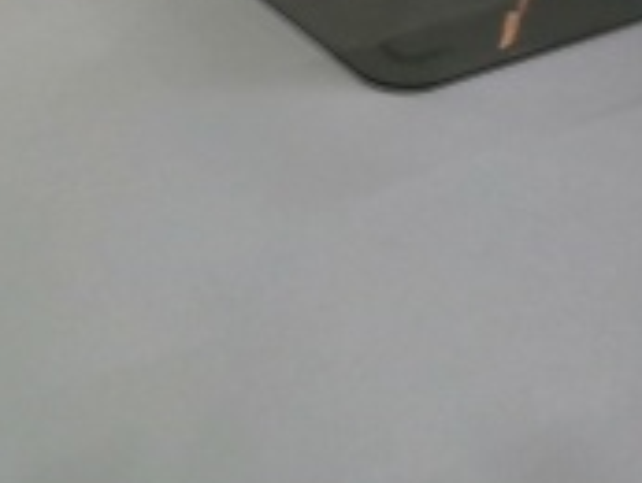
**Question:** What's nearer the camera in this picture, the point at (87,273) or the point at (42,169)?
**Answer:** the point at (87,273)

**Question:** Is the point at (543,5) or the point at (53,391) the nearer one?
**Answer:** the point at (53,391)

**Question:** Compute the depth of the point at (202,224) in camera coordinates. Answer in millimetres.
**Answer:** 247 millimeters

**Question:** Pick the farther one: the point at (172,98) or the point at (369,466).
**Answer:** the point at (172,98)

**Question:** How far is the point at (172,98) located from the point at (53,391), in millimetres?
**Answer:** 139 millimeters

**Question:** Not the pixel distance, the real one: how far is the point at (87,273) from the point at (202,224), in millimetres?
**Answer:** 39 millimeters

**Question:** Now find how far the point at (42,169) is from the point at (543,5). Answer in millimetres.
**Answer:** 190 millimeters

